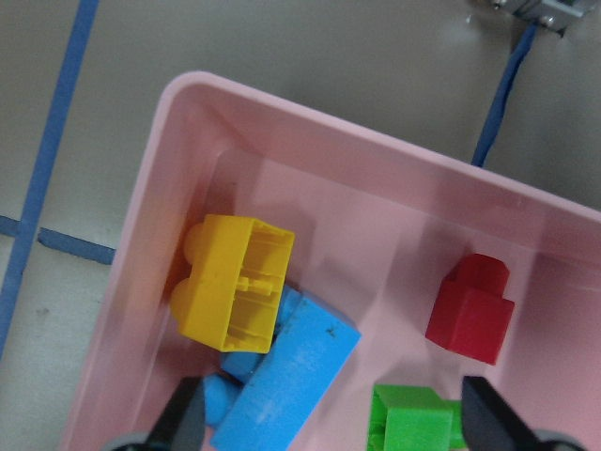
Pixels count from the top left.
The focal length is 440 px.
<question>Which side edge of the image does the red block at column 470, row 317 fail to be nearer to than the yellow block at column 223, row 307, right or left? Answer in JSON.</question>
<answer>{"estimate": "left"}</answer>
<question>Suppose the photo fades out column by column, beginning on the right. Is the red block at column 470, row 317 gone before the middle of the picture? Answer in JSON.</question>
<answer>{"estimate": "yes"}</answer>
